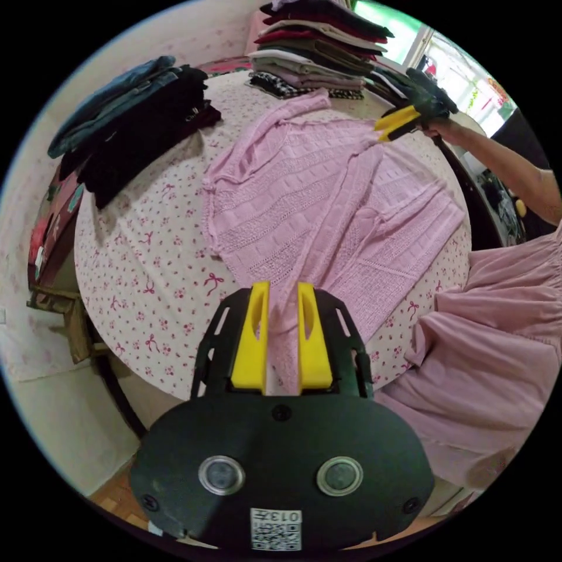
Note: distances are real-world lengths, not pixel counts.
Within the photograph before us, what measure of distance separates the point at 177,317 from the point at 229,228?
0.174m

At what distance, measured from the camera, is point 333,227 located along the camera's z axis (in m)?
0.265

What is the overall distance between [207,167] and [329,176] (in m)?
0.259

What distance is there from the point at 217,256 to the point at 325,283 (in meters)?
0.179

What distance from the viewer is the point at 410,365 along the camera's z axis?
253mm

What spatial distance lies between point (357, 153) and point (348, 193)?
17.0 cm

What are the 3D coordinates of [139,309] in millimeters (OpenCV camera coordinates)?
(-275, 44, 239)

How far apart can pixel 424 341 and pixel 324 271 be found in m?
0.245

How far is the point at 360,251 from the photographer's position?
23.9cm

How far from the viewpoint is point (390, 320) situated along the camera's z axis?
0.854 feet

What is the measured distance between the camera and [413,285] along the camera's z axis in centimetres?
24.8

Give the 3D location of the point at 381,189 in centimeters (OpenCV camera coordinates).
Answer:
(20.7, -20.3, 27.7)

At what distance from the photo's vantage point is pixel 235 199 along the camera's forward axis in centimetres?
26.7

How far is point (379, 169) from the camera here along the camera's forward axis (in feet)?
0.941

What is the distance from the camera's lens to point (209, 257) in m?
0.258

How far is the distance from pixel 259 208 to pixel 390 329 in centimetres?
31.9

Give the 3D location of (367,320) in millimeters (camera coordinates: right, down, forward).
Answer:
(133, 54, 239)

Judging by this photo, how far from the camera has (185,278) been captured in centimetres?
25.1
